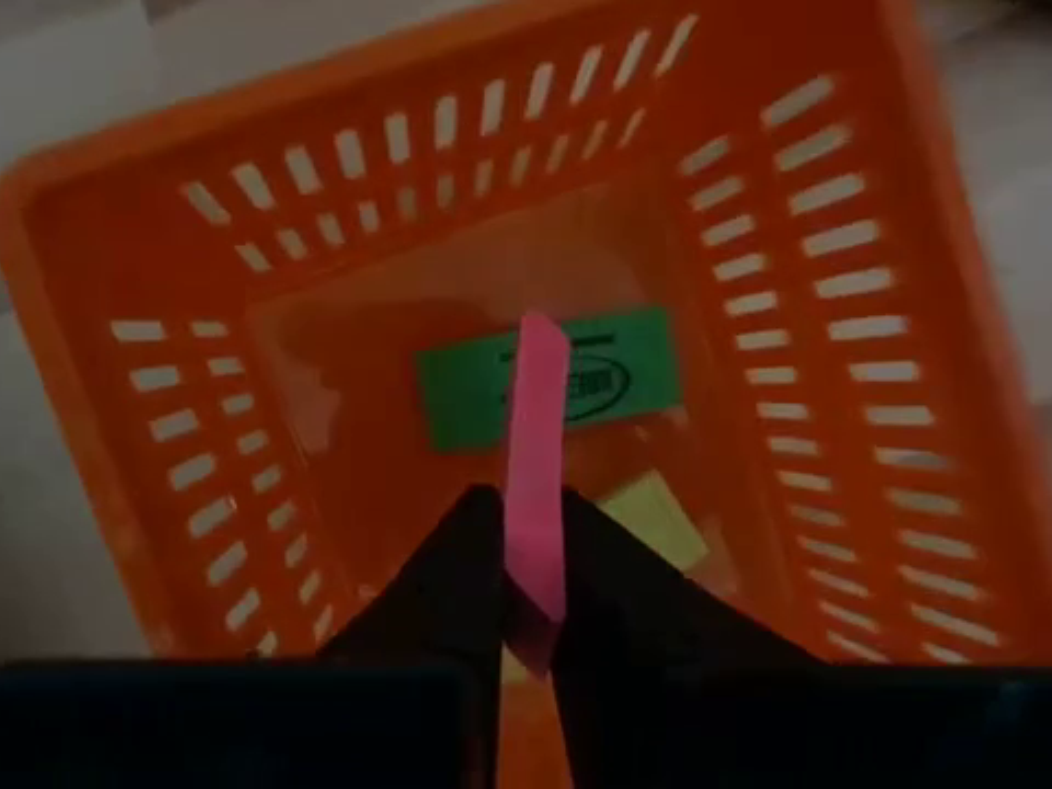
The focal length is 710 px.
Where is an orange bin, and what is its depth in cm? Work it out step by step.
Location: (64, 200)
Opposite edges: (25, 333), (1009, 333)
Size in the image = 1009 - 25 = 984 px
Actual size ≈ 11.8 cm
Depth = focal length * actual size / size in the image = 710 * 11.8 / 984 = 8.5 cm
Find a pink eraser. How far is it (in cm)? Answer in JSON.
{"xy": [538, 470], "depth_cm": 9.2}
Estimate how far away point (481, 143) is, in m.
0.107
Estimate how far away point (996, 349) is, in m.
0.088
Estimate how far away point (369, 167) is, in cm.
10.2
